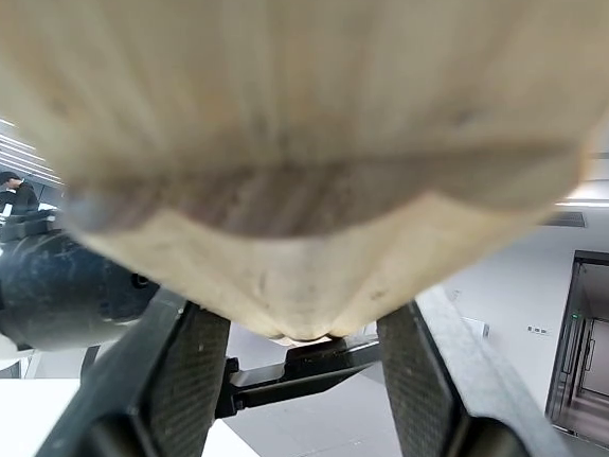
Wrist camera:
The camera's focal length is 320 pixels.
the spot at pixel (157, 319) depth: 3 in
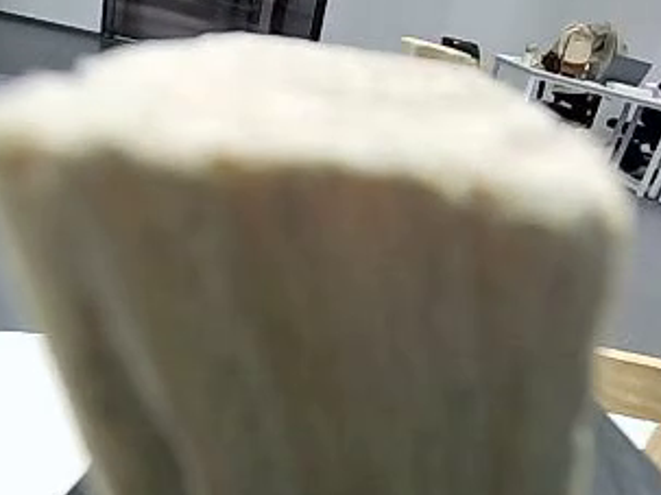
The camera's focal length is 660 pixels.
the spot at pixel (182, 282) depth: 2 in
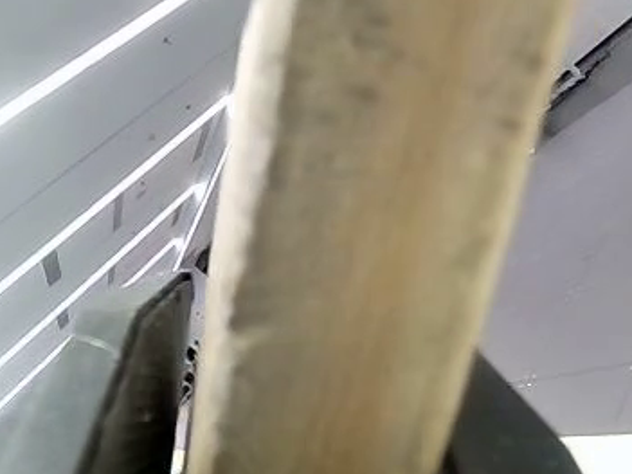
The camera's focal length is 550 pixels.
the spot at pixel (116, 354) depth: 3 in
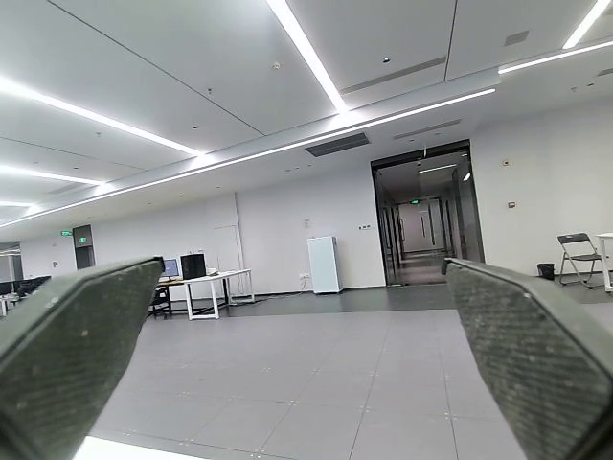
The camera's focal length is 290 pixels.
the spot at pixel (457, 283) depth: 3 in
